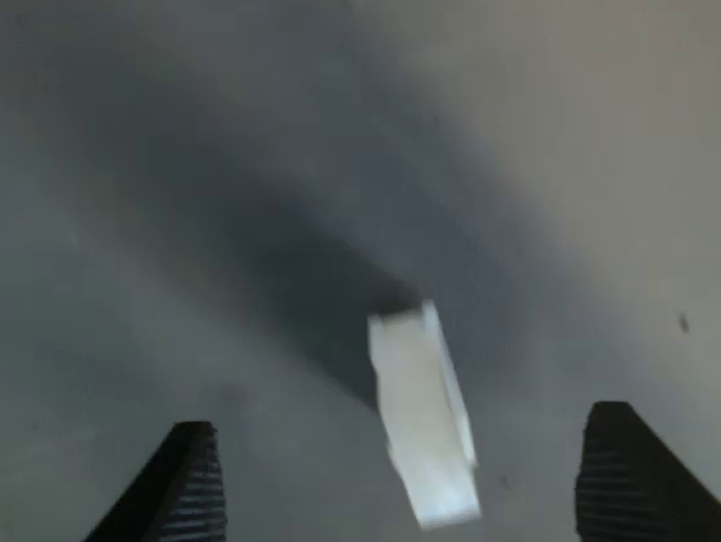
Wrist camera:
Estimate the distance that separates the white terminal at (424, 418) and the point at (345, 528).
Approximately 4.9 centimeters.
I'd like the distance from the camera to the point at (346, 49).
Approximately 11.5 centimeters.
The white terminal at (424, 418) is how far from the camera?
Approximately 11.7 centimeters.
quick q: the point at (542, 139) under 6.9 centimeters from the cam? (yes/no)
No.
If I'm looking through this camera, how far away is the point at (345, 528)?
Approximately 15.4 centimeters.
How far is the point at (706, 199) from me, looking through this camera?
Approximately 12.5 centimeters.
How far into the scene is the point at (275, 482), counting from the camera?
Approximately 14.9 centimeters.
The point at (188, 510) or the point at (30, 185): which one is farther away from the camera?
The point at (188, 510).
